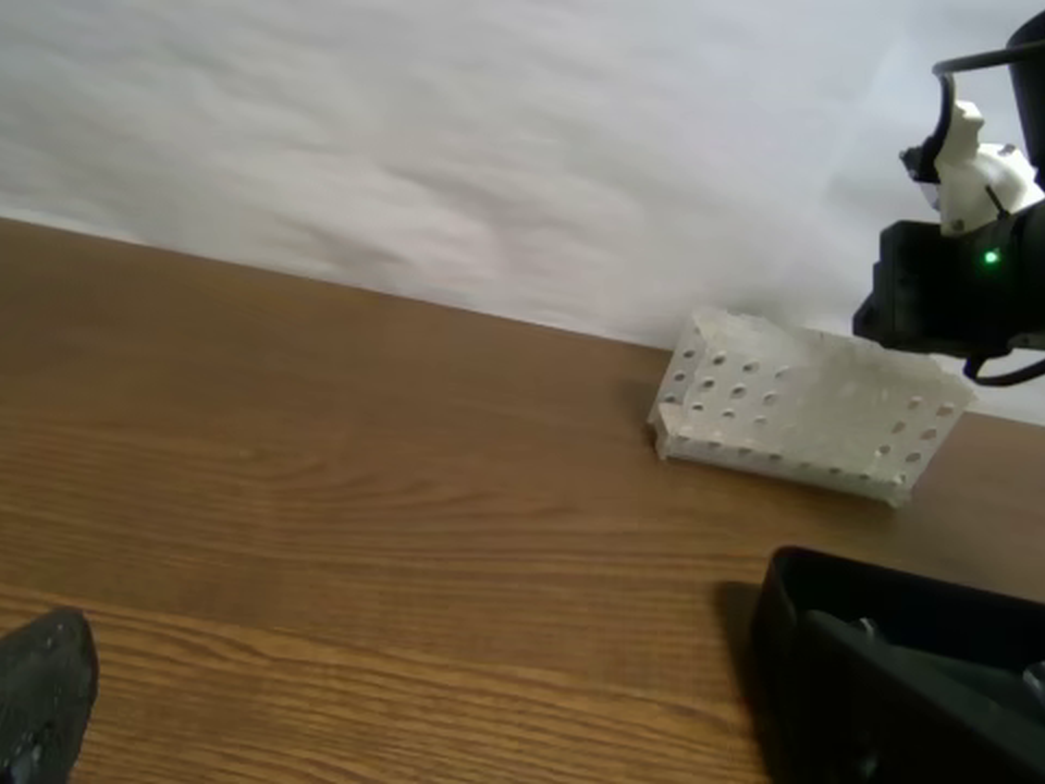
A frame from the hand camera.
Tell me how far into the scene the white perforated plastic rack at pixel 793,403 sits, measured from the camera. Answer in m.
About 0.460 meters.
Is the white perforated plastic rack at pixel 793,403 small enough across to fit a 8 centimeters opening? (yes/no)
No.
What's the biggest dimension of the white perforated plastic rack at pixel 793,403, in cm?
About 18.3 centimeters.
